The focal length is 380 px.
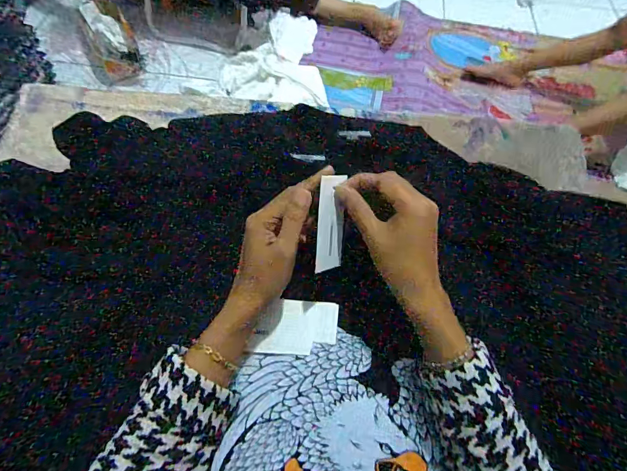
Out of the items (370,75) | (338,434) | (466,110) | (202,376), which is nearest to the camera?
(202,376)

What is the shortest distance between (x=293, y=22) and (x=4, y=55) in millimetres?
717

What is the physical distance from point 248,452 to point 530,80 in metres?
1.176

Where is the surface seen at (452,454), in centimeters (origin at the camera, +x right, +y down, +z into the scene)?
(12.0, 18.8, 33.2)

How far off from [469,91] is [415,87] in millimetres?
160

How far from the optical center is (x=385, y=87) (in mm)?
1044

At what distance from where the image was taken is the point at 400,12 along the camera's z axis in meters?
1.205

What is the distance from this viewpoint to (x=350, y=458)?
36.1 centimetres

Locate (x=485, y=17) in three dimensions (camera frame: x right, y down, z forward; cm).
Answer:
(60.2, -76.3, 128.6)

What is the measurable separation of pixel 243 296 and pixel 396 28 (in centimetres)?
104.7

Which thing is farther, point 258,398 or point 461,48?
point 461,48

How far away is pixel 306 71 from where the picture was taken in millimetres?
1017

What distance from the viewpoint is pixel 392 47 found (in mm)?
1123

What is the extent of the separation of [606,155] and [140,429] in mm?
1086

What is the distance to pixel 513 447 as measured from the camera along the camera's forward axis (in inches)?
11.89

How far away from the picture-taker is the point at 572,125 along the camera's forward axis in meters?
0.934

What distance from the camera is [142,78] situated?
1.055 m

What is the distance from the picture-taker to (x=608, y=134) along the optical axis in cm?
88.1

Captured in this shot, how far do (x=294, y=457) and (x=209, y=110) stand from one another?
415 millimetres

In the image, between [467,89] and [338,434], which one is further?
[467,89]

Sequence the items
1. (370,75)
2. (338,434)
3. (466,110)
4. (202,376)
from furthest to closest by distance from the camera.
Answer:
(370,75), (466,110), (338,434), (202,376)

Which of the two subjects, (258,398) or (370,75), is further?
(370,75)

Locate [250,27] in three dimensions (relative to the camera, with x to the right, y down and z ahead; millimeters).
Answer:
(-181, -604, 1094)
